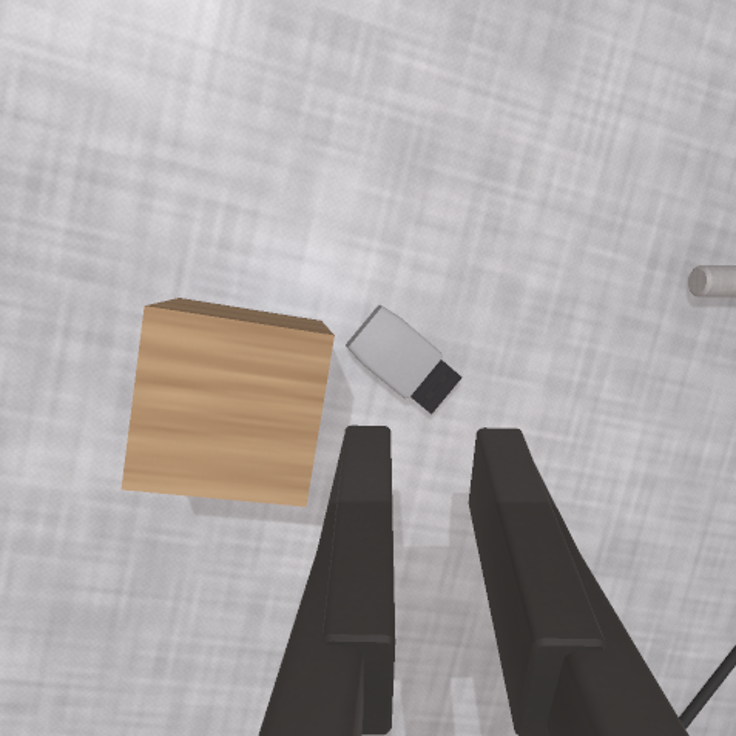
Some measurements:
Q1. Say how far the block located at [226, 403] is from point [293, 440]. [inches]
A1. 0.6 in.

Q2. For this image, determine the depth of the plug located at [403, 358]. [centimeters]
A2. 15.3 cm.

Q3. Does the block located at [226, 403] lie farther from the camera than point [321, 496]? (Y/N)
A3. N.

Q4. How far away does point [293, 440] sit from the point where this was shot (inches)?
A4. 4.7 in.

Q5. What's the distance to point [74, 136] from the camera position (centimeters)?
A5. 13.8 cm.

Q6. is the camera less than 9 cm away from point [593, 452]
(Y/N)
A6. N.

